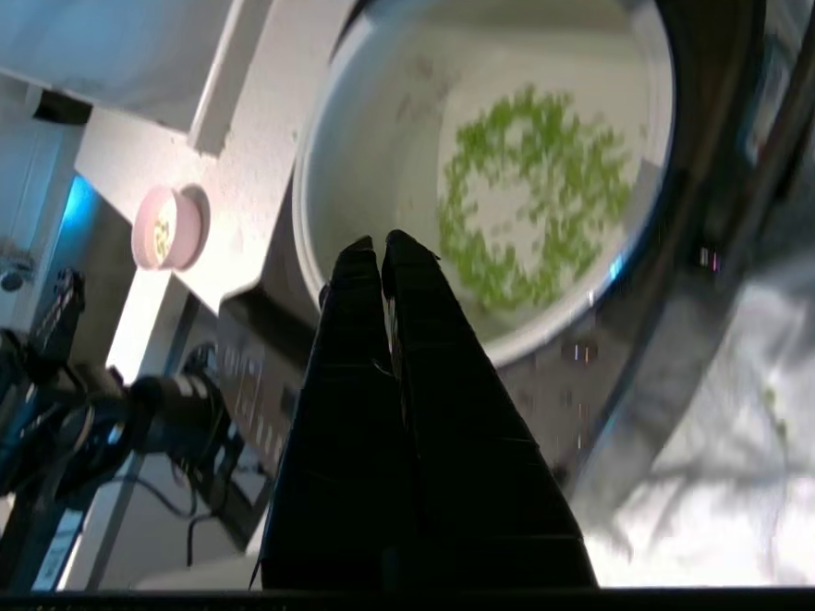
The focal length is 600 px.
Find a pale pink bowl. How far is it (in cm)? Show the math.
Pixel: (188, 216)
Opposite edges: (161, 268), (173, 189)
Size in the image = √((173 - 161)² + (268 - 189)²) = 80 px
True size ≈ 11.1 cm
Depth = focal length × true size / size in the image = 600 × 11.1 / 80 = 83.2 cm
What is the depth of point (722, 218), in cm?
23.6
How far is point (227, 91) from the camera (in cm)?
78.2
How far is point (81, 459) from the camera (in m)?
0.579
